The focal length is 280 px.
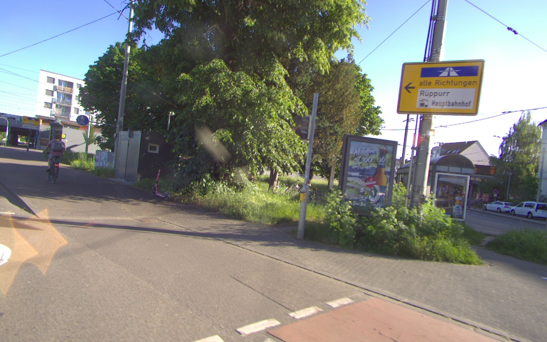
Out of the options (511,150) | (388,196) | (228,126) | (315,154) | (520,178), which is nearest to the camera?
(388,196)

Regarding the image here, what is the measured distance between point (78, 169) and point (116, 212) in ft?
46.4

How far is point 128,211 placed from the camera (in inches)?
316

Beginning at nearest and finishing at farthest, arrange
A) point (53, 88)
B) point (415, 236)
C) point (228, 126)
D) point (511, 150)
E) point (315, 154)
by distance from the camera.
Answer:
point (415, 236)
point (228, 126)
point (315, 154)
point (511, 150)
point (53, 88)

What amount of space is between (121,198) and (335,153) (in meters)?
10.5

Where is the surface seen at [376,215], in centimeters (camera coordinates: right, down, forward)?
(244, 85, 676)

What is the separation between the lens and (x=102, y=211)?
298 inches

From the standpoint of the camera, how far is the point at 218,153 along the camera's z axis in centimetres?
1068

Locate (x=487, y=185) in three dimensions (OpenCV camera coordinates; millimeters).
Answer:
(35846, 1092, 47329)

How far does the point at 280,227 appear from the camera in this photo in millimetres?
7934

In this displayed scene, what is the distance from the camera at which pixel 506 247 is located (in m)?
7.72

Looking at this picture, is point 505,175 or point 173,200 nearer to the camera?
point 173,200

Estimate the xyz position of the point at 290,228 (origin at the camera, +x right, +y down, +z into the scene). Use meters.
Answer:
(0.43, 1.30, 7.64)

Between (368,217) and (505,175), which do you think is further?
(505,175)

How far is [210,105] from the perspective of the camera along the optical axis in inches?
367

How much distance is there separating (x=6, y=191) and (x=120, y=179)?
20.2 ft

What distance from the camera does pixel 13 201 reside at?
25.1 feet

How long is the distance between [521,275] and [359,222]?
10.5ft

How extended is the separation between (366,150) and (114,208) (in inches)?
279

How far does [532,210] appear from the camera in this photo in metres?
30.8

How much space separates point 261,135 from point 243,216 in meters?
2.88

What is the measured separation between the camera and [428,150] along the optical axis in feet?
23.1

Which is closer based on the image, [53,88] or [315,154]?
[315,154]
